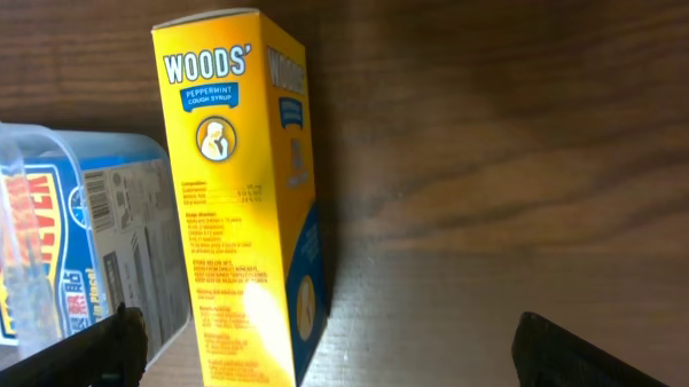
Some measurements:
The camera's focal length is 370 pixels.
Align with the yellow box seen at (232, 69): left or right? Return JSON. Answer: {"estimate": "left"}
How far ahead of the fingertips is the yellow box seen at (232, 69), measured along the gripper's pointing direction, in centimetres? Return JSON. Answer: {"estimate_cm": 6.2}
